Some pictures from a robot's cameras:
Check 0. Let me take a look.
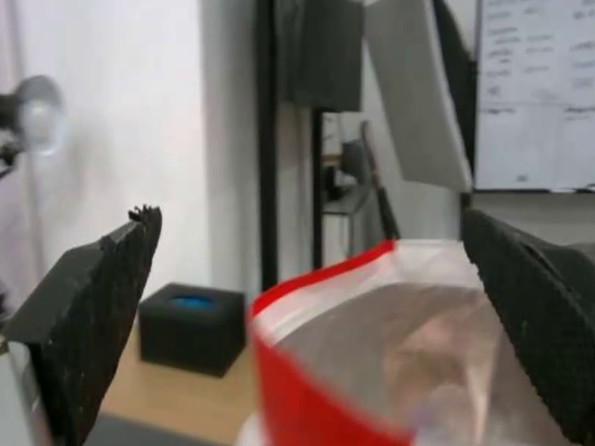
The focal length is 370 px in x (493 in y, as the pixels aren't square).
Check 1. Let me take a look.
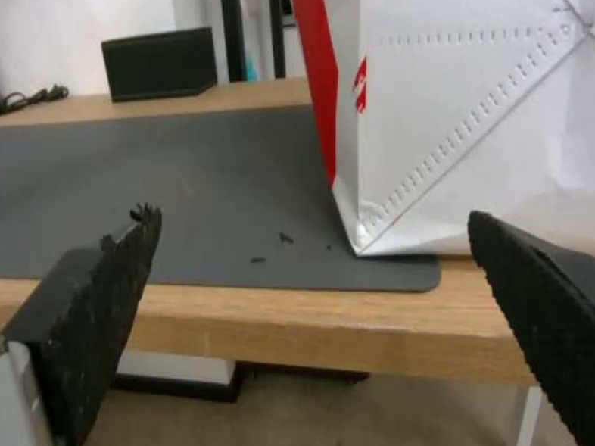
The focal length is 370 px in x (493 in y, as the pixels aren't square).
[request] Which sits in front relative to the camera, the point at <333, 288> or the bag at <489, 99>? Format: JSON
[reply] {"result": "bag at <489, 99>"}
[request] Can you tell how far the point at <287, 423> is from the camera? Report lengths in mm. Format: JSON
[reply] {"result_mm": 1128}
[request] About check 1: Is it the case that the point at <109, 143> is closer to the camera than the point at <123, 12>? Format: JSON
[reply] {"result": true}
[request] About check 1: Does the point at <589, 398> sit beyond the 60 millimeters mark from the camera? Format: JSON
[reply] {"result": true}
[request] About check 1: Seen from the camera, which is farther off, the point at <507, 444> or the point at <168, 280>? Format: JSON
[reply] {"result": "point at <507, 444>"}
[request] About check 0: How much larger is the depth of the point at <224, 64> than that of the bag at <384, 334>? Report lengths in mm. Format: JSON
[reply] {"result_mm": 528}
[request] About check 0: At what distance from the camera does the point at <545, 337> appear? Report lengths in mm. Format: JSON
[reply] {"result_mm": 91}
